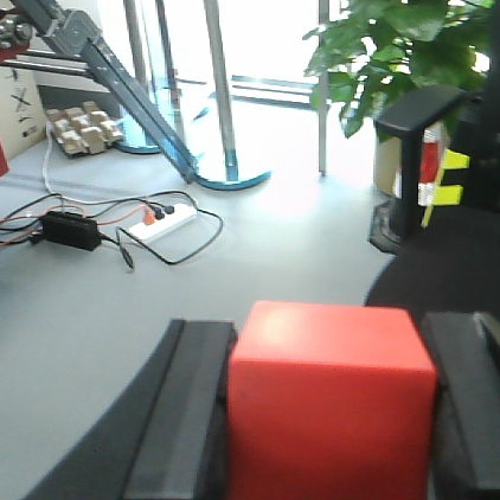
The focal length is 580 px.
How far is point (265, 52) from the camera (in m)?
2.595
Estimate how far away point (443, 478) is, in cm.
8.4
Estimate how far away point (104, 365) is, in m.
1.371
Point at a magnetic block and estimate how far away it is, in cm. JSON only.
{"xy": [331, 406], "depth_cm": 8.8}
